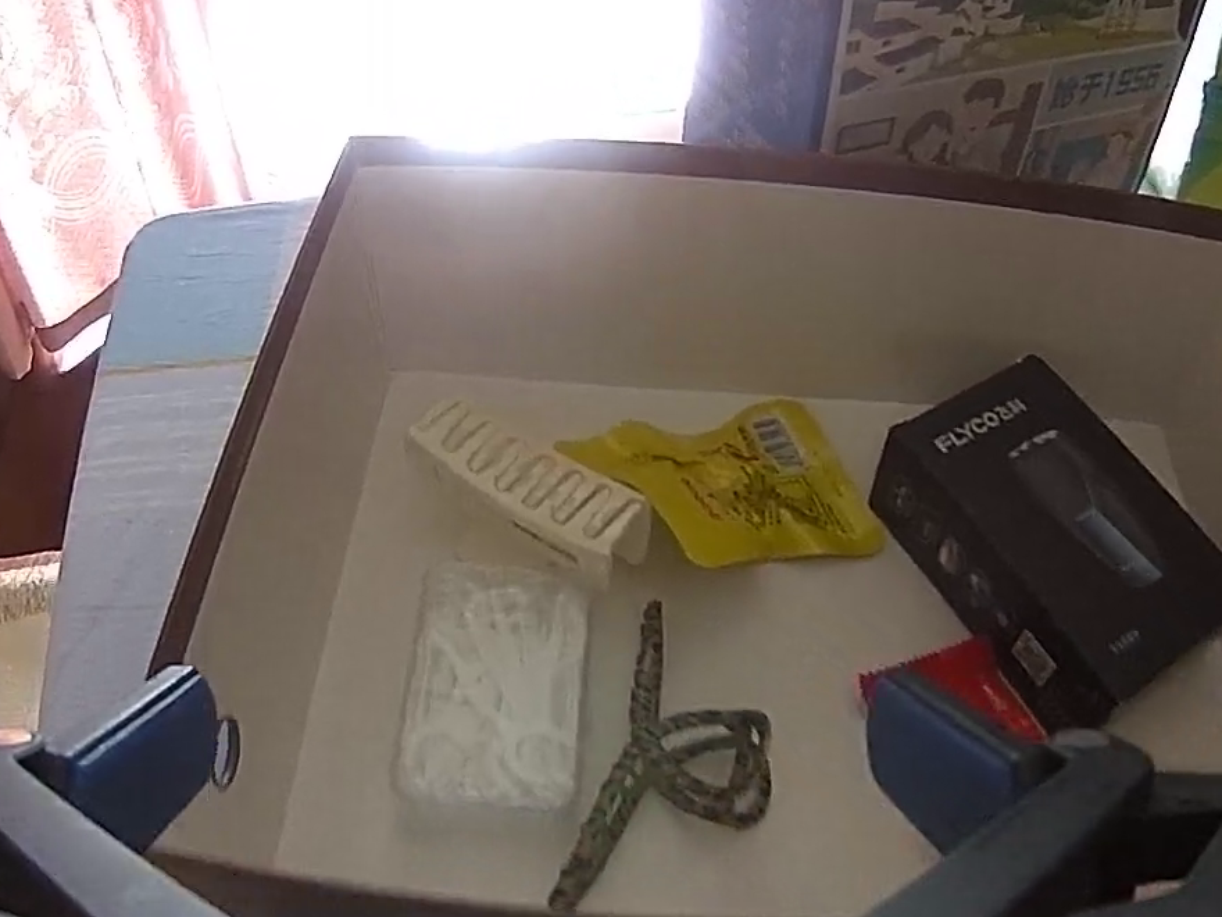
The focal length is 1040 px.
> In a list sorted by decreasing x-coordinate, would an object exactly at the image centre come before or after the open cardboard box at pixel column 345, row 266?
Before
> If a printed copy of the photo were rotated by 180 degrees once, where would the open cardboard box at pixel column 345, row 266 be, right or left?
Right
